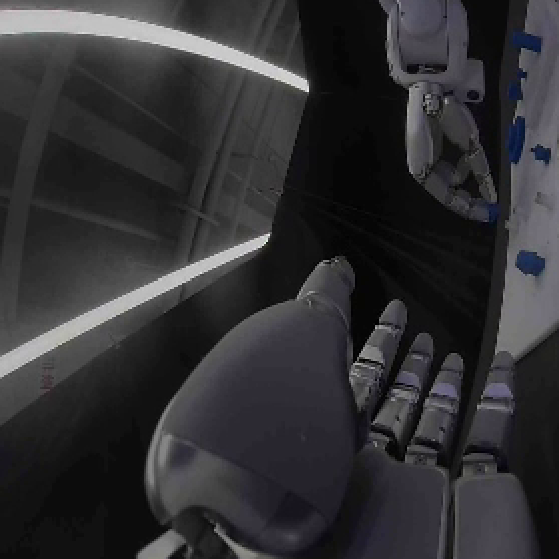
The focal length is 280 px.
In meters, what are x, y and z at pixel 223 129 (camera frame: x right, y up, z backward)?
(-0.552, 1.151, -2.436)

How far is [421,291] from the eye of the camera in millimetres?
1152

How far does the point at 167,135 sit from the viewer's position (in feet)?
7.221

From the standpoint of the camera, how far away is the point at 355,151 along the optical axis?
1.487 meters

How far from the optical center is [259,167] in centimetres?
303.2

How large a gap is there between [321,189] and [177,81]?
1.627 meters

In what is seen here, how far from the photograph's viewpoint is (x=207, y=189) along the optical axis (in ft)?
8.268

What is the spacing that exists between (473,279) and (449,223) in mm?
250

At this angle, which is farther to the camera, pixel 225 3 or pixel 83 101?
pixel 225 3

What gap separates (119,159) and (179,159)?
1.917ft

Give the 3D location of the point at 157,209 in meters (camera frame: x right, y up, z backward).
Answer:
(-1.126, 0.511, -2.336)

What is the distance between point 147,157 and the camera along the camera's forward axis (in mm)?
2117

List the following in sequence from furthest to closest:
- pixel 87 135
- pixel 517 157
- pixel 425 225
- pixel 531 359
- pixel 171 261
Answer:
1. pixel 171 261
2. pixel 87 135
3. pixel 425 225
4. pixel 517 157
5. pixel 531 359

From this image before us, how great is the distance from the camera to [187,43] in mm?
1392

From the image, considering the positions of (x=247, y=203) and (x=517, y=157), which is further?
(x=247, y=203)

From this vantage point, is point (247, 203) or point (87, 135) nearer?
point (87, 135)

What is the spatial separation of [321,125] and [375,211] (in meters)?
0.643

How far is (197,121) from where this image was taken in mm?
2385

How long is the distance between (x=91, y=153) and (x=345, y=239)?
6.356 ft

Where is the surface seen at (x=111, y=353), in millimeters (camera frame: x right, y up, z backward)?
(-623, -216, -886)

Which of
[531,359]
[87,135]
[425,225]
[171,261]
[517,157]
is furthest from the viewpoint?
[171,261]

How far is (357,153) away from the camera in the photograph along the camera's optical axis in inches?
58.25

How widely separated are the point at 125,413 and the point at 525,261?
95.5 centimetres
